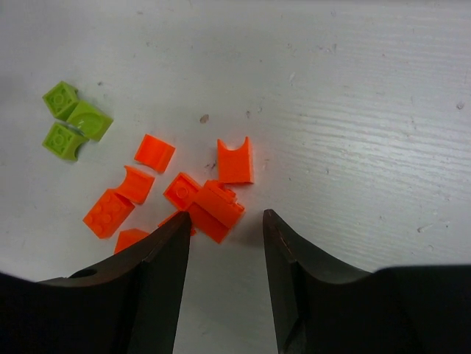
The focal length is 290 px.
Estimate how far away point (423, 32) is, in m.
0.145
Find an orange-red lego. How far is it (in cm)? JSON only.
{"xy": [154, 154], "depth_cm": 15.9}
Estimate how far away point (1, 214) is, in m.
0.180
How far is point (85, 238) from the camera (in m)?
0.169
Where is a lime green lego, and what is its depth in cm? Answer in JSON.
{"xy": [62, 141], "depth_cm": 16.3}
